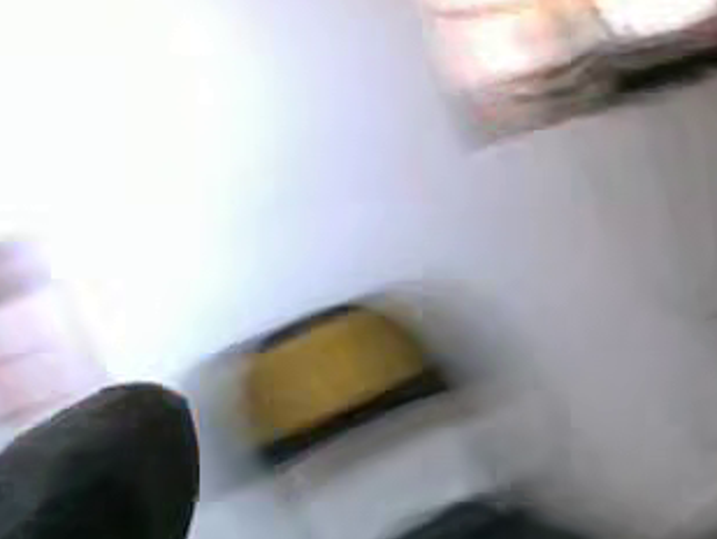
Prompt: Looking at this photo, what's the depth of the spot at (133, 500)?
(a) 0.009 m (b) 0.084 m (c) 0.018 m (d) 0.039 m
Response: (b)

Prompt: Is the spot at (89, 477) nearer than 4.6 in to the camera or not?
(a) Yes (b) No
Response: (a)

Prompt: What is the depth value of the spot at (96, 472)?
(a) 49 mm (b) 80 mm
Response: (b)

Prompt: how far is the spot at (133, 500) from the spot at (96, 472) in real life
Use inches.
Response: 0.2 in

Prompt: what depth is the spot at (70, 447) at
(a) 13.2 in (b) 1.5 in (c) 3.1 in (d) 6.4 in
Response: (c)

